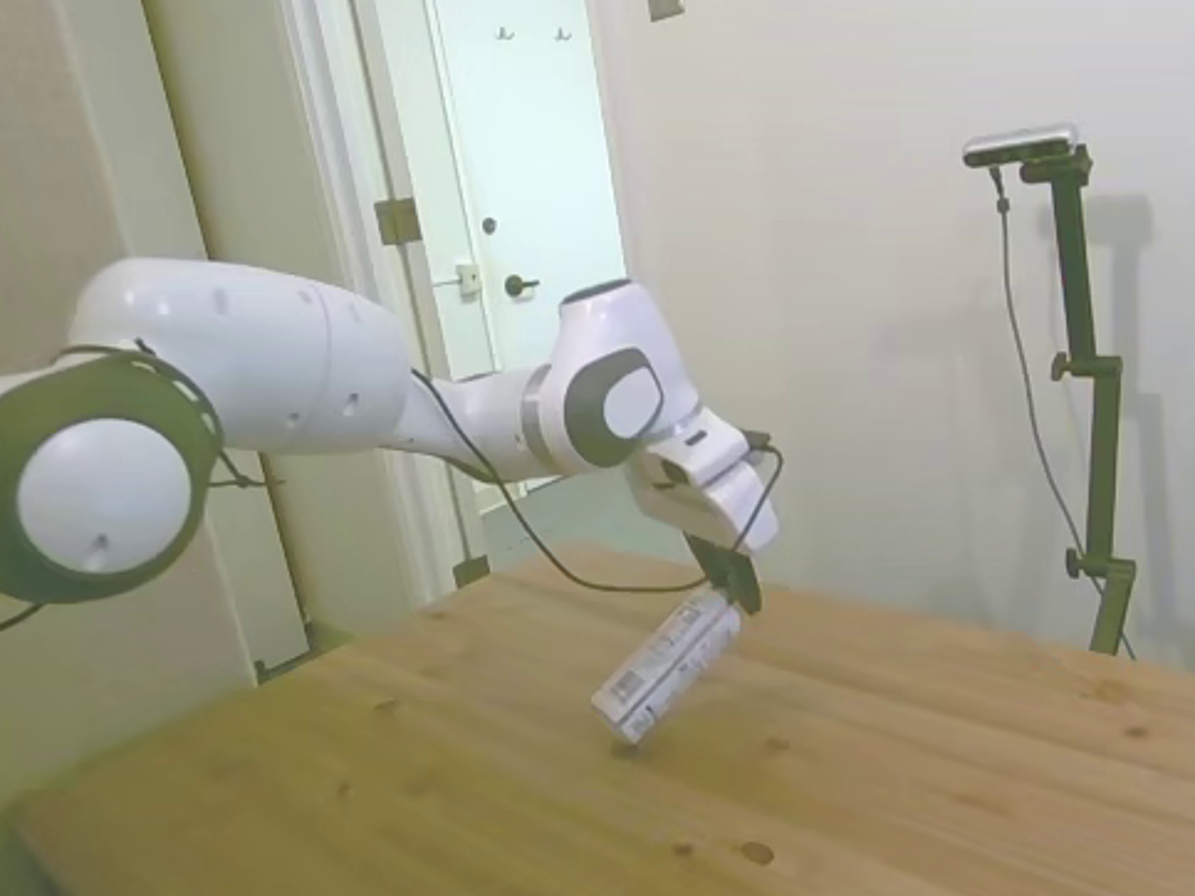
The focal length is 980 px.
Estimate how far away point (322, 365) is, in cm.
55.9
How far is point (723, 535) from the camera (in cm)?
85.8
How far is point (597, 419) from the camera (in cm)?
74.4
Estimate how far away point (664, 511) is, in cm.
94.7
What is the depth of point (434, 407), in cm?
76.7
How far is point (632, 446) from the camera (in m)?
0.773
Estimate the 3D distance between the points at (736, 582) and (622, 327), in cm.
27.5
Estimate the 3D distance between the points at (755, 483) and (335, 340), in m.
0.384
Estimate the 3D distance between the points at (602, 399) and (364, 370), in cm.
20.9
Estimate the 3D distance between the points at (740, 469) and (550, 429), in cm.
17.3
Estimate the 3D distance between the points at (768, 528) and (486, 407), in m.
0.257
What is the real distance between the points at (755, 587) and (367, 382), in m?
0.473
